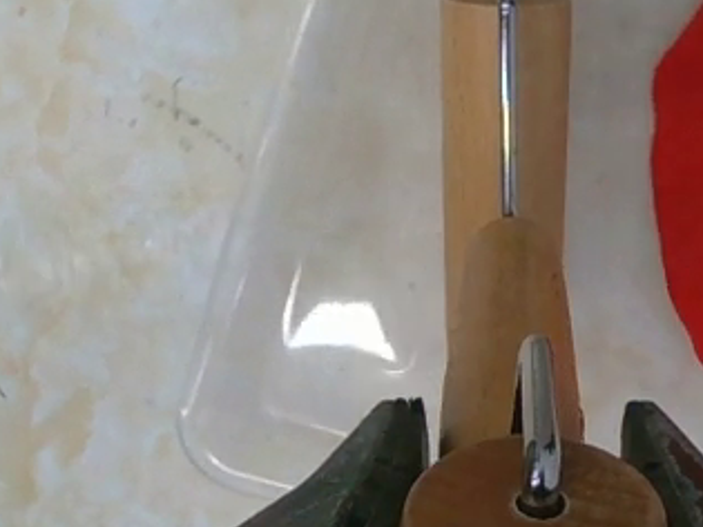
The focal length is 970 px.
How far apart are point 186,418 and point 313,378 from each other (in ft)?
0.144

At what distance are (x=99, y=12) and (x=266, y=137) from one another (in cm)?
5.6

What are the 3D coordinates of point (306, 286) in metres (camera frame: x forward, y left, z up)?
(0.310, 0.012, -0.007)

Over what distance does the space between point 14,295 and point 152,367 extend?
0.046 meters

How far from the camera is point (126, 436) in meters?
0.334

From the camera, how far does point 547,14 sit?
23.1 centimetres

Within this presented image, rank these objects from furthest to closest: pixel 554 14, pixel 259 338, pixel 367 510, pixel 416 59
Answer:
1. pixel 259 338
2. pixel 416 59
3. pixel 554 14
4. pixel 367 510

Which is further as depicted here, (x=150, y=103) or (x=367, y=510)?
(x=150, y=103)

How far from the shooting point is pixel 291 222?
0.304 metres

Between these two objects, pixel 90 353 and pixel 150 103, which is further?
pixel 90 353

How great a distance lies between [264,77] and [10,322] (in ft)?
0.370

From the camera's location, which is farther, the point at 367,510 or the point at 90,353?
the point at 90,353

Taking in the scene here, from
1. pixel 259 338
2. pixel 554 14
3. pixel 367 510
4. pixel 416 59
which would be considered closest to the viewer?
pixel 367 510

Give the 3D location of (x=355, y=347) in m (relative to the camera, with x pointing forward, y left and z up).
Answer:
(0.314, -0.003, -0.027)

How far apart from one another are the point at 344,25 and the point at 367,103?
23 millimetres

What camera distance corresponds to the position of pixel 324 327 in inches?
12.33

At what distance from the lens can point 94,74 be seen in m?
0.298

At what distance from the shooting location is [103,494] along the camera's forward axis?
34.1 cm

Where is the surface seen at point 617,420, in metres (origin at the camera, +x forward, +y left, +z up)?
(0.310, -0.088, -0.052)

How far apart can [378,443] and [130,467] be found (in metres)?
0.230

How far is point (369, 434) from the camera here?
129 mm

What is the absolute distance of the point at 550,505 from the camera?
0.333ft

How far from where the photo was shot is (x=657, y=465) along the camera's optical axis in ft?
0.370
